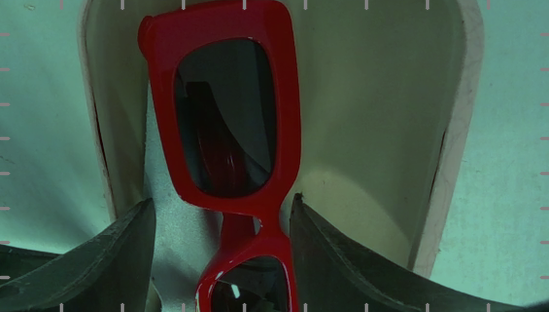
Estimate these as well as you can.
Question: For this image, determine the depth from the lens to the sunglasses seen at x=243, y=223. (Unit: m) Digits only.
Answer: 0.132

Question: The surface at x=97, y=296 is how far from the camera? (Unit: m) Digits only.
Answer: 0.075

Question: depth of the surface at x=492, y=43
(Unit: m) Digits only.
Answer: 0.137

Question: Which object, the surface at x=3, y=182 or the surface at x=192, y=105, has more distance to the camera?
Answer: surface at x=3, y=182

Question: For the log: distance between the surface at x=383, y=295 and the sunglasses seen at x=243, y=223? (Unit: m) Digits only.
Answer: 0.064

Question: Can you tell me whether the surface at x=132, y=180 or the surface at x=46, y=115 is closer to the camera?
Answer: surface at x=132, y=180

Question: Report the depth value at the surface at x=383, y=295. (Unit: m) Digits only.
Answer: 0.075

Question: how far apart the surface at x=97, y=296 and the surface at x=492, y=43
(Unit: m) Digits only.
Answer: 0.132

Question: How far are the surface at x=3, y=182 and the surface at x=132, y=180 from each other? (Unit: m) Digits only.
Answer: 0.116

